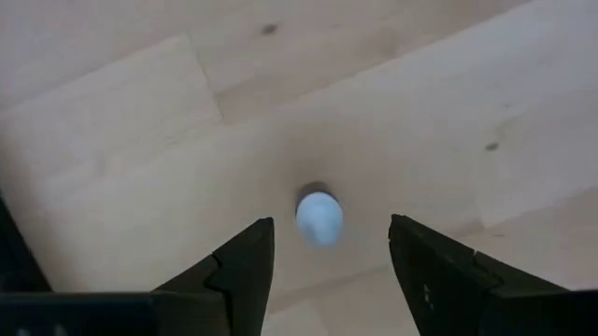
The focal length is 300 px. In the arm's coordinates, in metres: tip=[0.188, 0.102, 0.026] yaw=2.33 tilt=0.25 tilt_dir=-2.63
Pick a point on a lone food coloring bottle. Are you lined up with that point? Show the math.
Lone food coloring bottle: pixel (319, 217)
Where the gripper would land: (324, 213)
Error right in the image ≈ -0.002 m
Error up in the image ≈ -0.001 m
Image right, in the arm's axes = (cos(yaw), sin(yaw)) = (cos(2.33), sin(2.33)) = (-0.688, 0.725)
Image up, in the arm's axes = (-sin(yaw), cos(yaw)) = (-0.725, -0.688)
Move = error right * image right + error up * image up = -0.002 * (-0.688, 0.725) + (-0.001) * (-0.725, -0.688) = (0.002, -0.001) m
Target = tip + move = (0.188, 0.102) + (0.002, -0.001) = (0.190, 0.101) m
Length of the move = sqrt(0.002^2 + (-0.001)^2) = 0.002 m
Lined up (within 0.02 m)? 0.002 < 0.02, so yes
